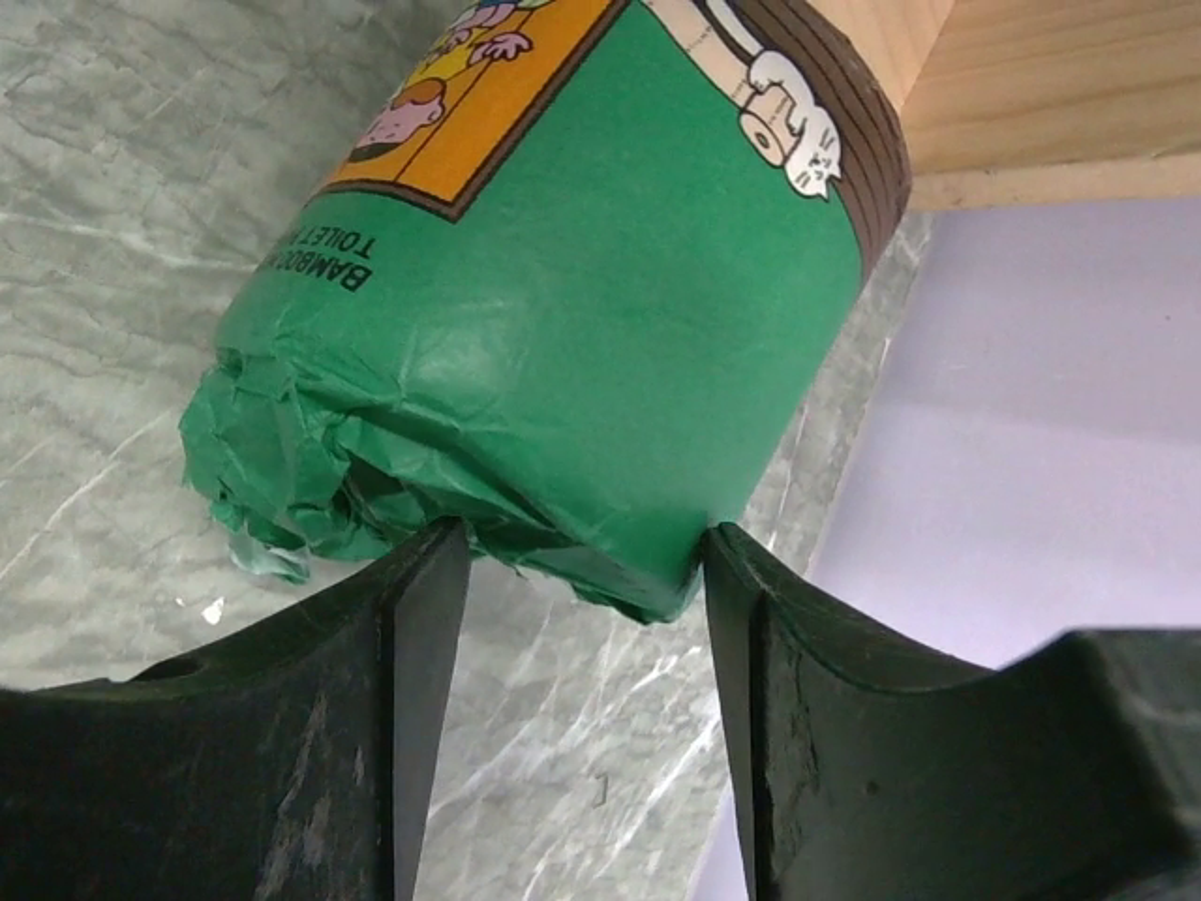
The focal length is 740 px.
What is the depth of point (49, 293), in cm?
14.4
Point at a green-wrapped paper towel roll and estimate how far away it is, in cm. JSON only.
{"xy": [548, 318], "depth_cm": 11.5}
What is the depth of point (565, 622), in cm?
25.8
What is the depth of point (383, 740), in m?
0.10
